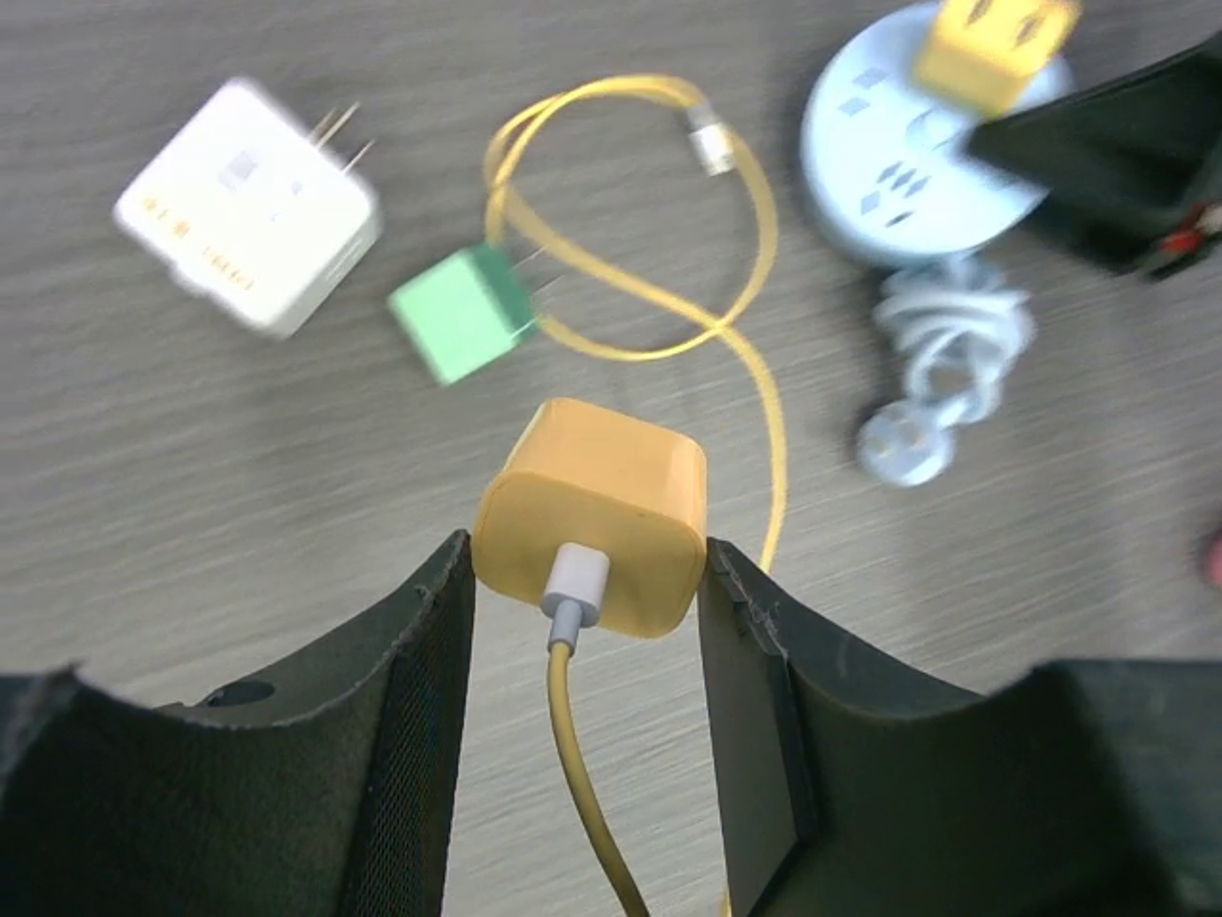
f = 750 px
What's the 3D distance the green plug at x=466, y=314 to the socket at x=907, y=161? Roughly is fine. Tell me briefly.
Roughly 19 centimetres.
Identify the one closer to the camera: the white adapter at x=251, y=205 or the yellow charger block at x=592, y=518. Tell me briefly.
Going with the yellow charger block.
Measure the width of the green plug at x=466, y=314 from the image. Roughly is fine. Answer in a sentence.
I'd put it at 5 centimetres.
